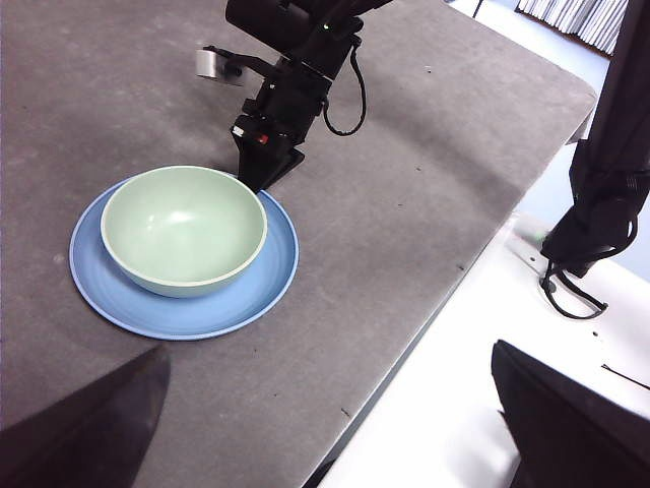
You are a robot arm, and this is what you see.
**Question:** Should the camera pan left to bring the blue plate at 147,314 to the centre of the shot?
**Answer:** Yes

**Question:** If the bowl at 184,228 swapped spots with whatever lies at the centre of the frame, would the centre item head right or left?
**Answer:** Left

